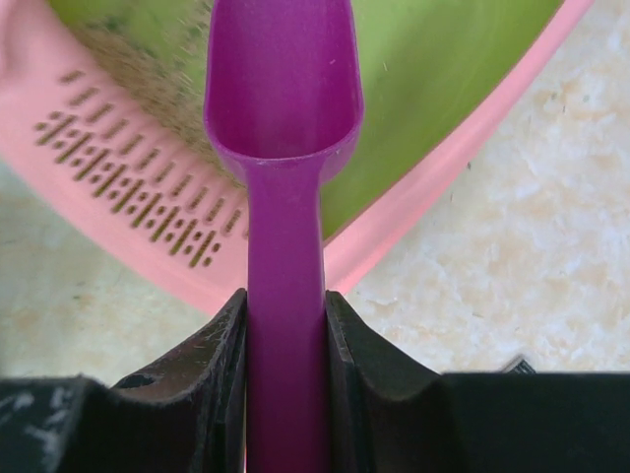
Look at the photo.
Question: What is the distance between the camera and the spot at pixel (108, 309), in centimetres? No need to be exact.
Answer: 34 centimetres

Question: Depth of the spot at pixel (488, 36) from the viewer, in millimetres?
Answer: 345 millimetres

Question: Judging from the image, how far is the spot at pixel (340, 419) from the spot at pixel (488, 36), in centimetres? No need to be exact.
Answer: 35 centimetres

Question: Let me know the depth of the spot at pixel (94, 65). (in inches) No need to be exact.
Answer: 10 inches

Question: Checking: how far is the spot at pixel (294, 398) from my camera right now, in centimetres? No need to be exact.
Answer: 11 centimetres

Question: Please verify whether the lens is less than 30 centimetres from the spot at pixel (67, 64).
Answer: yes

